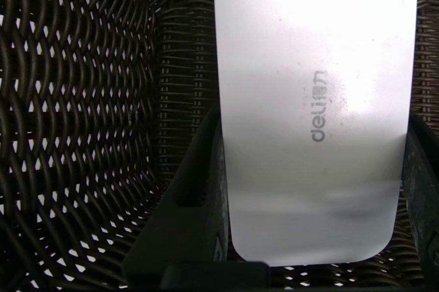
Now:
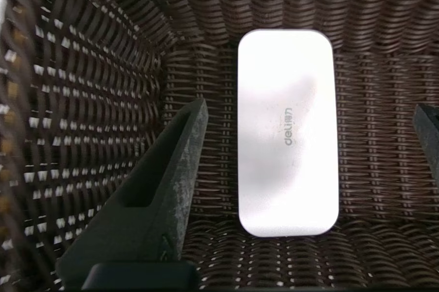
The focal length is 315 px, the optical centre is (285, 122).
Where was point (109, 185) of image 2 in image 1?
[99, 158]
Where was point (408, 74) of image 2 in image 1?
[437, 35]
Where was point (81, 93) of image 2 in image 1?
[60, 52]
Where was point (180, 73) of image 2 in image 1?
[177, 33]
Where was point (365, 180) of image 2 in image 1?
hidden
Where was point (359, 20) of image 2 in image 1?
out of view
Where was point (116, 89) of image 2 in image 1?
[103, 49]
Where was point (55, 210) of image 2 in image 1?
[34, 186]
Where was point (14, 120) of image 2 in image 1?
out of view
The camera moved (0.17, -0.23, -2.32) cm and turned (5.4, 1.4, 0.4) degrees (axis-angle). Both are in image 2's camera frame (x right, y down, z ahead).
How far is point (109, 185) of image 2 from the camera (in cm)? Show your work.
Same point in image 1: (99, 158)
Lens distortion: small
Without the rotation = (99, 158) rotated by (-5.4, -1.4, -0.4) degrees = (86, 191)
Disparity in x = 86 − 109 = -23 px
Pixels from centre = 86 − 285 = -199 px
Depth = (focal length × move right − pixels from centre × move ahead) / disparity = (315 × 0.17 − (-199) × (-2.32)) / (-23) = (53.55 − 461.68) / (-23) = -408.13 / (-23) = 17.7 cm
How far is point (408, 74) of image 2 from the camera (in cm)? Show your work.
Same point in image 1: (437, 35)
Lens distortion: small
Without the rotation = (437, 35) rotated by (-5.4, -1.4, -0.4) degrees = (424, 66)
Disparity in x = 424 − 408 = 16 px
Pixels from centre = 424 − 285 = 139 px
Depth = (focal length × move right − pixels from centre × move ahead) / disparity = (315 × 0.17 − 139 × (-2.32)) / 16 = (53.55 − (-322.48)) / 16 = 376.03 / 16 = 23.5 cm
